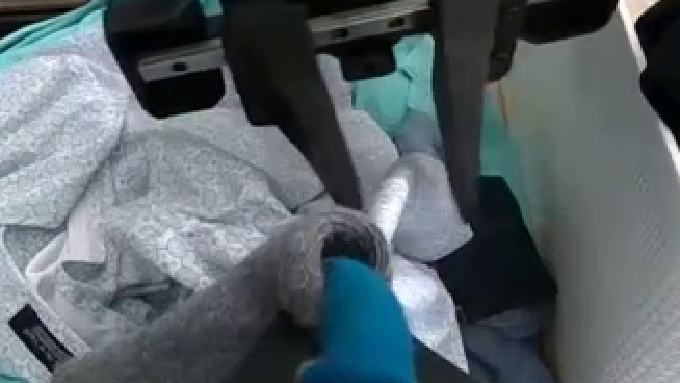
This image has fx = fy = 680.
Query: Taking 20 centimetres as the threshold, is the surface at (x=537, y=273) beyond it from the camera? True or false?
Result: true
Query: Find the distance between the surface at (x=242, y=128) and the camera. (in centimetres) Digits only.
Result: 35.0
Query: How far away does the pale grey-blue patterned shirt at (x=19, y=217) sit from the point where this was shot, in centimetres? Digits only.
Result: 29.4
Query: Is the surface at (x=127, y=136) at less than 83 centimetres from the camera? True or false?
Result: true
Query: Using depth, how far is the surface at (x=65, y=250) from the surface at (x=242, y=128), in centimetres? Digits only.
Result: 11.0
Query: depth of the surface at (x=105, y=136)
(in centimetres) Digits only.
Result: 32.7
